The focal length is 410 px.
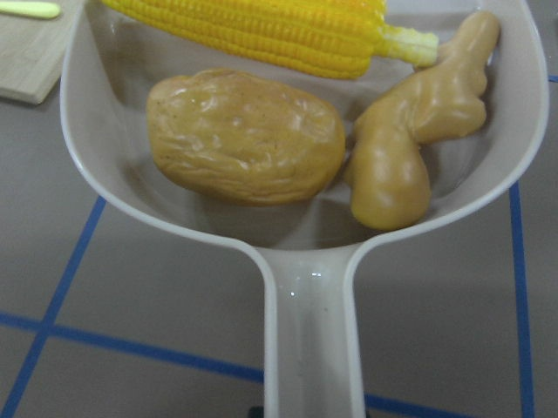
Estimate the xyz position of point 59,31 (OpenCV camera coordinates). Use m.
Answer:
(-0.243, -0.199, 0.446)

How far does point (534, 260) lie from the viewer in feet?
1.138

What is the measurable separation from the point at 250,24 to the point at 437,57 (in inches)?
3.65

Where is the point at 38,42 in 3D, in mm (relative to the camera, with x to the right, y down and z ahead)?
(-263, -185, 440)

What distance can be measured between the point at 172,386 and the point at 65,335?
0.300ft

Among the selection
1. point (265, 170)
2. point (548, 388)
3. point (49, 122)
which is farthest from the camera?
point (49, 122)

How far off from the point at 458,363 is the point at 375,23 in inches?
9.93

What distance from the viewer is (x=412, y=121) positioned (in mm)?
192

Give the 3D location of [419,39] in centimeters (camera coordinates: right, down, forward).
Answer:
(6.8, -8.4, 19.7)

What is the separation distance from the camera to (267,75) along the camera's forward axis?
0.746 feet

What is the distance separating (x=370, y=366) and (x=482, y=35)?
231 millimetres

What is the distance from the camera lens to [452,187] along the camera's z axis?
0.678 ft

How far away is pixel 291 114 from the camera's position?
17.9 centimetres

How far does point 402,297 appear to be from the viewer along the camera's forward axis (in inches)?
12.97

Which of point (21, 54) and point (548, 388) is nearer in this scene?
point (548, 388)

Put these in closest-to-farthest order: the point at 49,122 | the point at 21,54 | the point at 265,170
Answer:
the point at 265,170
the point at 49,122
the point at 21,54

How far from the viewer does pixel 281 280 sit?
145 mm

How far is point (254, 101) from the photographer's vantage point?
0.579 ft

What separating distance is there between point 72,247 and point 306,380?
0.276m

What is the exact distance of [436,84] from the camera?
19.1 cm

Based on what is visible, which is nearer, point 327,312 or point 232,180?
point 327,312

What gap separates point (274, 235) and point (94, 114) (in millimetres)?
109
